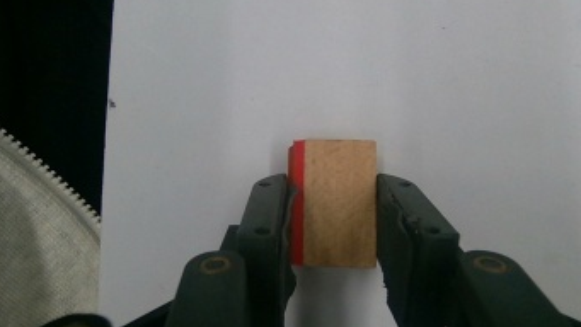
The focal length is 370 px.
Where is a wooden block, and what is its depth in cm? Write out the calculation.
Pixel: (333, 203)
Edge pixels: (332, 140), (332, 266)
Size in pixels = 266 - 140 = 126 px
Real size: about 3.0 cm
Depth = focal length * real size / size in pixels = 370 * 3.0 / 126 = 8.8 cm
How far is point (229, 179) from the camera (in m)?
0.12
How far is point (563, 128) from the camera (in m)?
0.12
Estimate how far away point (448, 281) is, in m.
0.07
